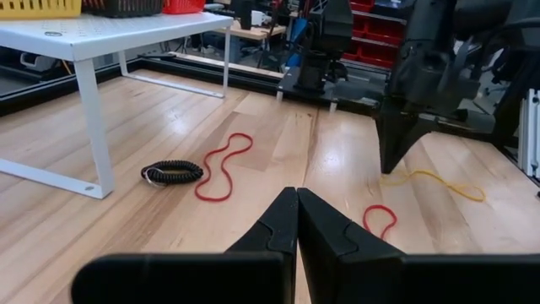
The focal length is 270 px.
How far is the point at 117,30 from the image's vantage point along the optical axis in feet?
0.765

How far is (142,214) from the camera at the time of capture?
0.240 metres

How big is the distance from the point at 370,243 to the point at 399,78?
0.284 metres

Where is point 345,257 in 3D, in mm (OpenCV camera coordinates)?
(15, 22, 57)

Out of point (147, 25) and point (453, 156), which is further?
point (453, 156)

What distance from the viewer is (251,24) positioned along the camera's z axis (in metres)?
1.870

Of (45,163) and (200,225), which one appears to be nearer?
(200,225)

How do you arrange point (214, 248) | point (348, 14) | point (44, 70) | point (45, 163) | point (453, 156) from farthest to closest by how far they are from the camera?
point (44, 70), point (348, 14), point (453, 156), point (45, 163), point (214, 248)

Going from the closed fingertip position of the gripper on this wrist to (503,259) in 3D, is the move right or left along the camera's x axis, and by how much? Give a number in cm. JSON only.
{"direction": "right", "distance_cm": 1.9}

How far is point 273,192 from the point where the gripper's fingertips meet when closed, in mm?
185

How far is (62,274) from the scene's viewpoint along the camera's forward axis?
0.605 feet

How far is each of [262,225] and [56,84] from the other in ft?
1.590

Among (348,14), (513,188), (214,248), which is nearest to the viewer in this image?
(214,248)

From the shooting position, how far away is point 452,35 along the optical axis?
278 mm

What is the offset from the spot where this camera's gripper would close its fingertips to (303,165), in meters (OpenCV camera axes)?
(0.029, -0.005, 0.240)

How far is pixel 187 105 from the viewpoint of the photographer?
45.8 cm

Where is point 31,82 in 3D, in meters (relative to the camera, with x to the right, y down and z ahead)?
(-2.012, -0.601, 2.259)

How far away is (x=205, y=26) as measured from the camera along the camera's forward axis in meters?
0.358

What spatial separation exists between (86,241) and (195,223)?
0.082 meters

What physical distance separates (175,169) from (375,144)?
302 mm

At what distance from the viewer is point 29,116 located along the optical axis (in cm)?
35.4

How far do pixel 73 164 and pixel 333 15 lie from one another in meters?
0.435

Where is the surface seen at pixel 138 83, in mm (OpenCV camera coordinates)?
(-251, -134, 512)

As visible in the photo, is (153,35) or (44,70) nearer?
(153,35)

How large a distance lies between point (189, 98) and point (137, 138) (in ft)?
0.528

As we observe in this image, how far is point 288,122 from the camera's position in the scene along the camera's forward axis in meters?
0.455

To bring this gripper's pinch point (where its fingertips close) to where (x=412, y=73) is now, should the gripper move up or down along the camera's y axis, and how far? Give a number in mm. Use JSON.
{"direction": "up", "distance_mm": 104}
